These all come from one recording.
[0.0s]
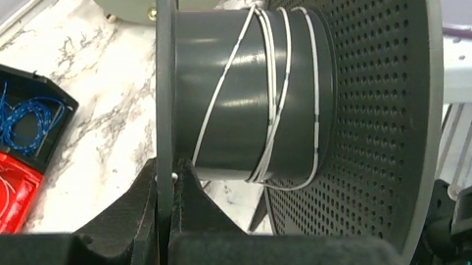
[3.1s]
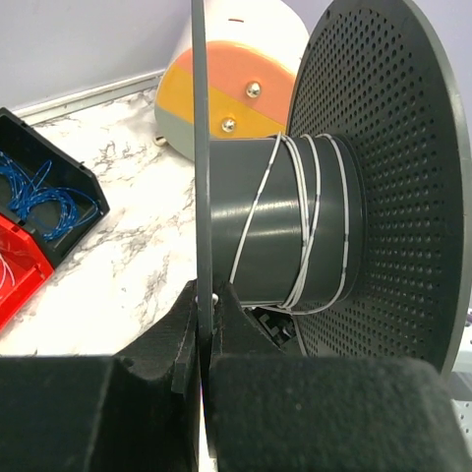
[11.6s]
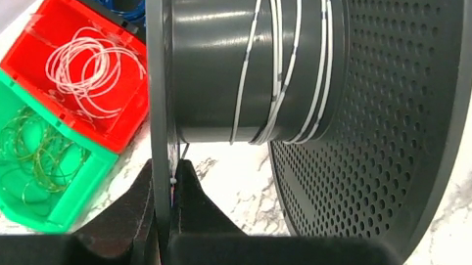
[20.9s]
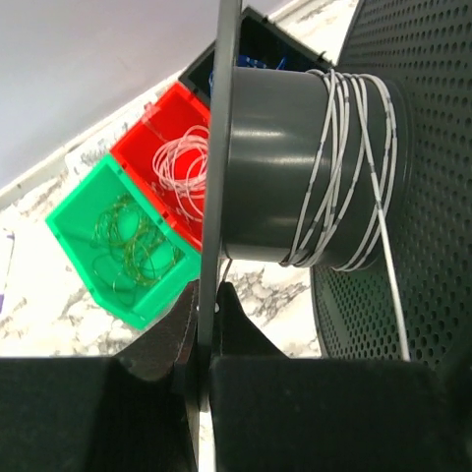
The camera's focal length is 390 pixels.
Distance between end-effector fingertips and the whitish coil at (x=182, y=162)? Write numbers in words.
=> thirty-nine centimetres
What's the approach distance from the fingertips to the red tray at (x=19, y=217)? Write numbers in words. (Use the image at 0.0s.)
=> fourteen centimetres
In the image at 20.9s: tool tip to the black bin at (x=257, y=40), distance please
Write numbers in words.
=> forty-one centimetres
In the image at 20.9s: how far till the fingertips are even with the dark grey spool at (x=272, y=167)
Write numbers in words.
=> three centimetres
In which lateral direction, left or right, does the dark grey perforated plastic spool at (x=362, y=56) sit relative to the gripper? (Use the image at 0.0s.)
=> right
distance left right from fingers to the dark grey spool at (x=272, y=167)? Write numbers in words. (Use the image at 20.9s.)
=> right by two centimetres
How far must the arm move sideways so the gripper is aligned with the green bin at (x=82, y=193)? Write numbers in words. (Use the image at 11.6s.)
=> left by twelve centimetres
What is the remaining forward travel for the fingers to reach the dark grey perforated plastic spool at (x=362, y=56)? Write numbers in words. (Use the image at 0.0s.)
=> two centimetres
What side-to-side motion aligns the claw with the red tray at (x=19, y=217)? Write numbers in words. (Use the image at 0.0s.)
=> left by twenty-one centimetres
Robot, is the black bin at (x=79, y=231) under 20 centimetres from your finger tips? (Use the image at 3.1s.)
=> no
